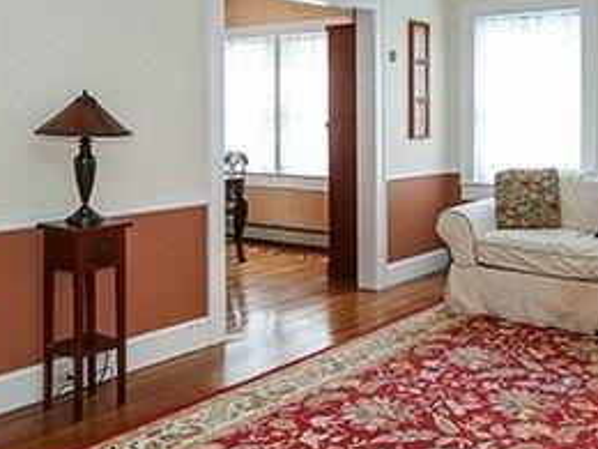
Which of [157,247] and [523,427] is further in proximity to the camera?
[157,247]

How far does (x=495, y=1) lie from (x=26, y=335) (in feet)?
14.0

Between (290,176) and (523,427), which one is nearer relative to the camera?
(523,427)

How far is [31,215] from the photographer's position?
380cm

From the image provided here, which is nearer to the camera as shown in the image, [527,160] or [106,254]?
[106,254]

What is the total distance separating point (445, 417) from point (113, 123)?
1.92 metres

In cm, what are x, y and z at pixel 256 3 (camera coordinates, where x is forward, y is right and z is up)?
(814, -41, 221)

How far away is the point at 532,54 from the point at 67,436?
4353mm

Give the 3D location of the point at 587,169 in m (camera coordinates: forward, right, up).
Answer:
(5.76, 2.13, 0.41)

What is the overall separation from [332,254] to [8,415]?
3.12 meters

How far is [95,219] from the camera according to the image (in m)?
3.73

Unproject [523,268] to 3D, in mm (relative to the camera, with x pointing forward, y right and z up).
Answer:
(4745, 1348, -263)

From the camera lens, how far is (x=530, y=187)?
17.1 feet

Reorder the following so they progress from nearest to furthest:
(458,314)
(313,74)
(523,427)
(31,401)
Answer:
(523,427) < (31,401) < (458,314) < (313,74)

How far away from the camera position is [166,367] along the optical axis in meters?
4.29

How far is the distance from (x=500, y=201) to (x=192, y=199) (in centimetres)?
204

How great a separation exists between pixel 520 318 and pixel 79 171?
8.72 ft

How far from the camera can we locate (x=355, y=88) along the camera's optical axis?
598 cm

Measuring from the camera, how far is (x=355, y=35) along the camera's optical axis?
5941 mm

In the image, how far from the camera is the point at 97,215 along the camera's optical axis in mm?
3795

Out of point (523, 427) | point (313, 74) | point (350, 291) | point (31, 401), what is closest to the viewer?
point (523, 427)

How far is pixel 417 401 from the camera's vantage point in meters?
3.54

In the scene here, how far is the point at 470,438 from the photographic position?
3.12 metres
